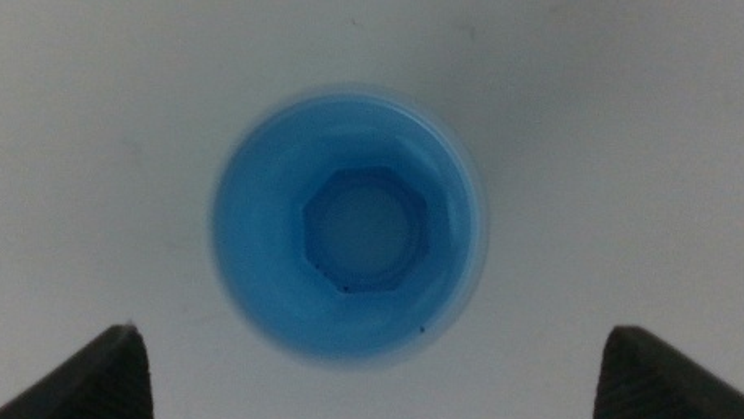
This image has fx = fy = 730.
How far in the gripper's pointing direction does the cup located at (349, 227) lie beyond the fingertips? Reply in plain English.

Estimated 5.4 inches.

